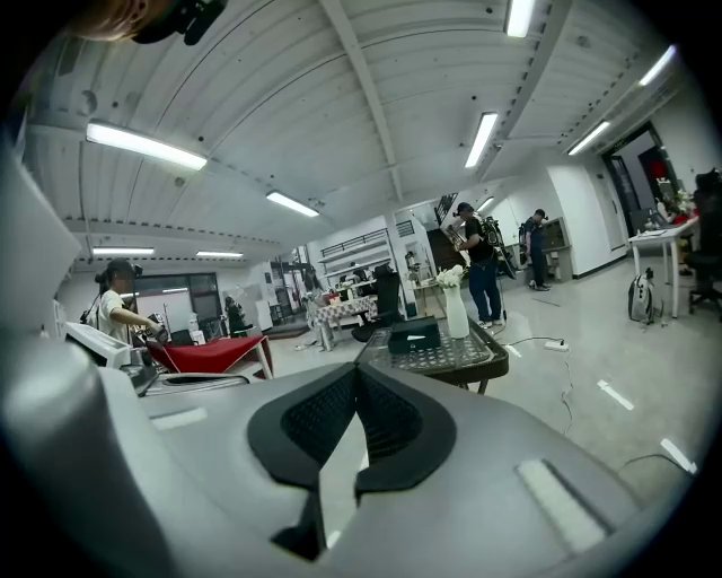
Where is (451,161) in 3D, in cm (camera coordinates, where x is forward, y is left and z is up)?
(270.5, -184.2, 236.0)

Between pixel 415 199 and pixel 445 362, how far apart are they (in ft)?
13.452

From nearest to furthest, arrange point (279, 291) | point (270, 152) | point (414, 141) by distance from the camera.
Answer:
point (270, 152), point (414, 141), point (279, 291)

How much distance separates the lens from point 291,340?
4131 mm

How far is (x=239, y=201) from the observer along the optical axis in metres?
2.397

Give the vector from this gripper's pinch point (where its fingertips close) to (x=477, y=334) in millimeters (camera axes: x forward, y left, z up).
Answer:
(554, -547, -187)

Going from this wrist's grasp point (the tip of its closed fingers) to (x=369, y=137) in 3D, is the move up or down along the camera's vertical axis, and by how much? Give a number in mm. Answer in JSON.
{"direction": "up", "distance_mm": 1993}

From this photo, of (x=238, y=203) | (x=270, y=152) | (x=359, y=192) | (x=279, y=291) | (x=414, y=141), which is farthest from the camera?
(x=279, y=291)

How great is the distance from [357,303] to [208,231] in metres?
3.470

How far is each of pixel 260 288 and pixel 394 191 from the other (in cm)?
513.7

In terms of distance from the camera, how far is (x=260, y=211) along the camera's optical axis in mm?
2939

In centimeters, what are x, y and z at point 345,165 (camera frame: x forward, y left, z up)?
(239.6, 19.9, 184.4)

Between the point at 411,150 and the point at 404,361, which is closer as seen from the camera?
the point at 404,361

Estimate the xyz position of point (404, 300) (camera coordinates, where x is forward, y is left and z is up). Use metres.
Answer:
(3.785, -1.048, -0.436)

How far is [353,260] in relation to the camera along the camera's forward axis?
13.698 ft

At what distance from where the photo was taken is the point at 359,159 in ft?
7.640

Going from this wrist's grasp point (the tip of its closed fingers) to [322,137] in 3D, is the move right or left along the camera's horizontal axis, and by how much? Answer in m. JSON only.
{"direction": "left", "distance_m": 0.441}

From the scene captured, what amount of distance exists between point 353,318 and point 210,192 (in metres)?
3.707

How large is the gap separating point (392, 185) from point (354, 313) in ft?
9.303

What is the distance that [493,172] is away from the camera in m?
2.979

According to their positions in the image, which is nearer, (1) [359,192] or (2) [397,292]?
(2) [397,292]

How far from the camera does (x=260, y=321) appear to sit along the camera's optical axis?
16.757ft

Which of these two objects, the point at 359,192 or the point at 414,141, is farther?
the point at 359,192

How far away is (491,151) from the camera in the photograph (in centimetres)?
224.8

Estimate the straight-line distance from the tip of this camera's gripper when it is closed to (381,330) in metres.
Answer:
1.108

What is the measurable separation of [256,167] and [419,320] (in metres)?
2.644

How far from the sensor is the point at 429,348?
27.43 inches
